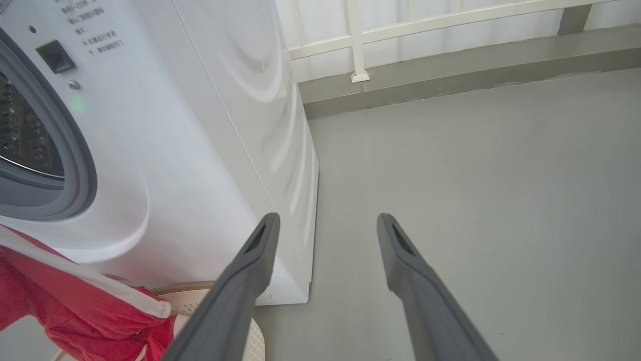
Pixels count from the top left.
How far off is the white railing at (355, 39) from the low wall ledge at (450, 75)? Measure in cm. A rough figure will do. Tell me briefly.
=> They're about 36 cm apart.
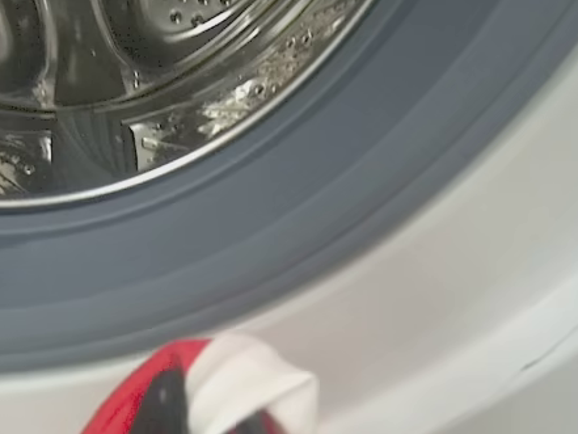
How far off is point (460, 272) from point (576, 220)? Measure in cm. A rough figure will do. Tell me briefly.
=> They're about 4 cm apart.
